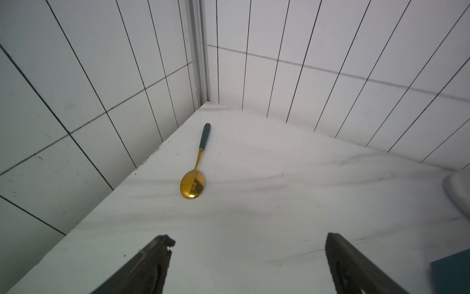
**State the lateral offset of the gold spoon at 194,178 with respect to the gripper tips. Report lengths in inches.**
For the gold spoon at 194,178: 3.2 inches left.

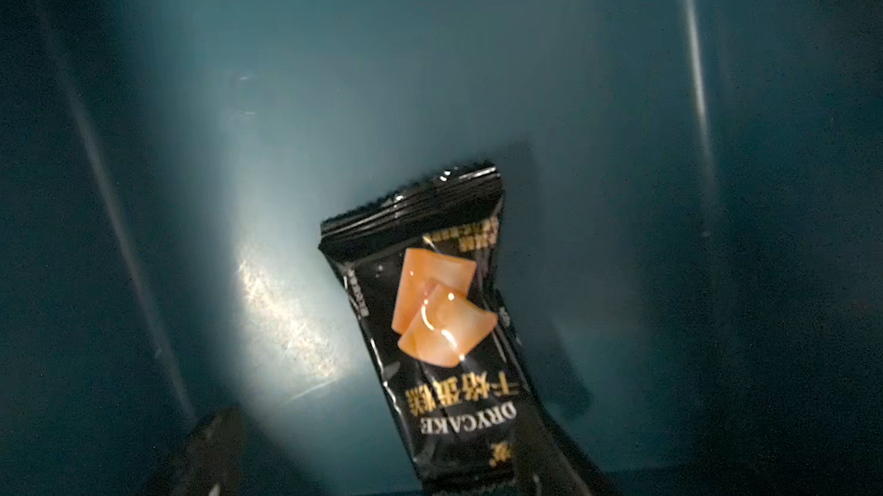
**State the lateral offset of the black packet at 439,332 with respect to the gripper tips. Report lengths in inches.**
For the black packet at 439,332: 0.6 inches right.

